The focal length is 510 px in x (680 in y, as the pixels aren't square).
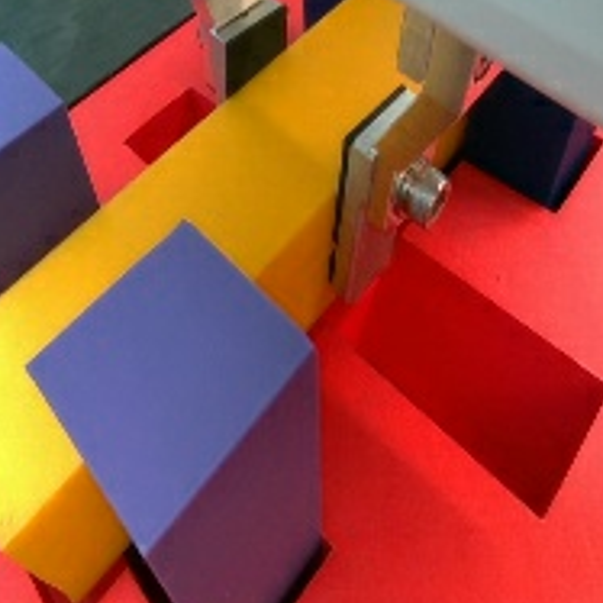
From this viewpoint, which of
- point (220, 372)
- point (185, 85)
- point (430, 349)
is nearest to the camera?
point (220, 372)

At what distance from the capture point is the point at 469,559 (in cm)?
10.8

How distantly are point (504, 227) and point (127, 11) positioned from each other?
25.8 cm

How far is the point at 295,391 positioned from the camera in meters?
0.071

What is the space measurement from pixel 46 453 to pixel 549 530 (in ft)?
0.336

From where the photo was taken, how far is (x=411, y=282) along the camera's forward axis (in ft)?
0.527

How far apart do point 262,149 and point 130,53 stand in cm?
22.9

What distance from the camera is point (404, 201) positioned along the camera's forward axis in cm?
10.7

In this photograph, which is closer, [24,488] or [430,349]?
[24,488]

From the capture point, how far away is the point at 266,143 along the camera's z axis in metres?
0.124

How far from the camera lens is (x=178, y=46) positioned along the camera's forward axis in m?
0.218

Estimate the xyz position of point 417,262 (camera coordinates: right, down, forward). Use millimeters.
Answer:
(35, -9, 155)

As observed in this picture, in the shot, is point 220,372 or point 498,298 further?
point 498,298

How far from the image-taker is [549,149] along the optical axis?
0.147 meters

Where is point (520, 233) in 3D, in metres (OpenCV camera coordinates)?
(0.064, -0.015, 0.153)

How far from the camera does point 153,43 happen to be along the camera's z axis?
32.4cm

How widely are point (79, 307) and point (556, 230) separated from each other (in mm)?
132

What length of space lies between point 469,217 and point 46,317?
0.393ft

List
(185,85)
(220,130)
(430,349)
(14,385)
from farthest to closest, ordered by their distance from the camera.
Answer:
(185,85)
(430,349)
(220,130)
(14,385)

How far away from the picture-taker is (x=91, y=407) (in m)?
0.067

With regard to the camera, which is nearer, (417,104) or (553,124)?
(417,104)

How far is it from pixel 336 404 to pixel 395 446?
0.016 meters

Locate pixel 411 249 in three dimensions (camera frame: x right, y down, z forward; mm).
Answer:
(33, -12, 155)
